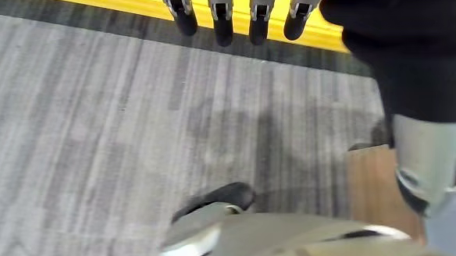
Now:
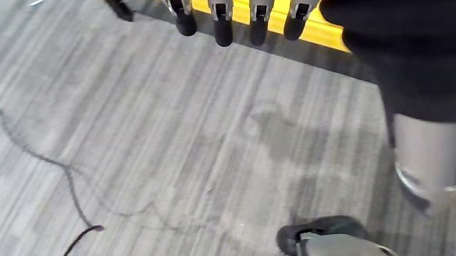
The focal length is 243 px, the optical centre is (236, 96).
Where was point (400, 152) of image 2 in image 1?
on the gripper
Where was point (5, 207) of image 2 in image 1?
out of view
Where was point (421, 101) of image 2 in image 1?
on the gripper
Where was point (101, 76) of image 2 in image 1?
out of view
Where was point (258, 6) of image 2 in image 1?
on the gripper
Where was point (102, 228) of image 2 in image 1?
out of view
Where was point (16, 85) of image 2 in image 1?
out of view
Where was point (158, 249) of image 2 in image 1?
out of view
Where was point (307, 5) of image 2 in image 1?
on the gripper
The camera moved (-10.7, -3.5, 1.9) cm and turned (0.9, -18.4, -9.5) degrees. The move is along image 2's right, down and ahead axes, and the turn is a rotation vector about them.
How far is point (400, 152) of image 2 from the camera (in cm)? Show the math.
Match in image 1: it moves with the camera, so can't triangulate
Estimated depth ~ 7.9 cm
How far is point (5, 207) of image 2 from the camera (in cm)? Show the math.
Match in image 1: out of view, so can't triangulate
Estimated depth ~ 63.4 cm
